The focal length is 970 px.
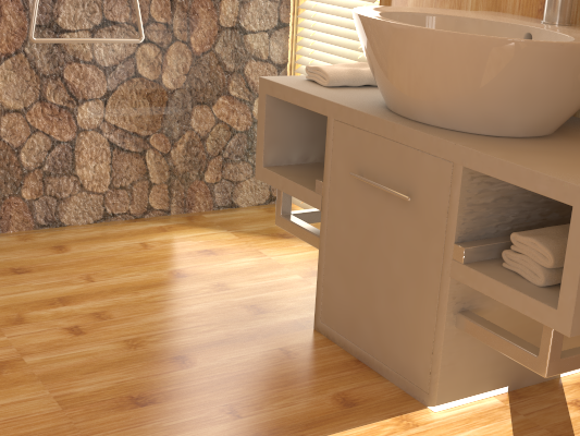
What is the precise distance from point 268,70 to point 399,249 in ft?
4.42

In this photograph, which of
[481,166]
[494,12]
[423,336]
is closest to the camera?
[481,166]

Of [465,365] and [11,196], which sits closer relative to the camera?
[465,365]

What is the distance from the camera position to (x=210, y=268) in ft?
9.08

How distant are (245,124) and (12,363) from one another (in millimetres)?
1357

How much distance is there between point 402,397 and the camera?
2059 millimetres

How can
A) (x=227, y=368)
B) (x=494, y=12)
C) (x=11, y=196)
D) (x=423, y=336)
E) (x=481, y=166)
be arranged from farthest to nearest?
(x=11, y=196), (x=494, y=12), (x=227, y=368), (x=423, y=336), (x=481, y=166)

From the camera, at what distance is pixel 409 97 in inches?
79.0

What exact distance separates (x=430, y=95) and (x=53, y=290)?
1163mm

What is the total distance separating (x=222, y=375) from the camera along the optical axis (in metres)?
2.12

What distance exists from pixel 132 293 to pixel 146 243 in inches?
16.1

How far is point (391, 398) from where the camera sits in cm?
205

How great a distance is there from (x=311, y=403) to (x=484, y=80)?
752mm

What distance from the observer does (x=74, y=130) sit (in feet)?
9.71

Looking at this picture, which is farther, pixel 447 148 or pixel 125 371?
pixel 125 371

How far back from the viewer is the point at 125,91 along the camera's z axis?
3.01 m

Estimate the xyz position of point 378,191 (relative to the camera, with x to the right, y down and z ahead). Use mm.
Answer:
(192, -58, 2094)

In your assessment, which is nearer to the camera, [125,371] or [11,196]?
[125,371]

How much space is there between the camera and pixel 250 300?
2.55m

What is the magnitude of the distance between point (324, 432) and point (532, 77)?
0.80 metres

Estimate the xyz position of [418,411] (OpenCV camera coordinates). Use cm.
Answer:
(27, 41, 200)

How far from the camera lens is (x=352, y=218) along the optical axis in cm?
219

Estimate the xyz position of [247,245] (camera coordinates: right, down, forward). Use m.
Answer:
(-0.13, 0.09, 2.98)
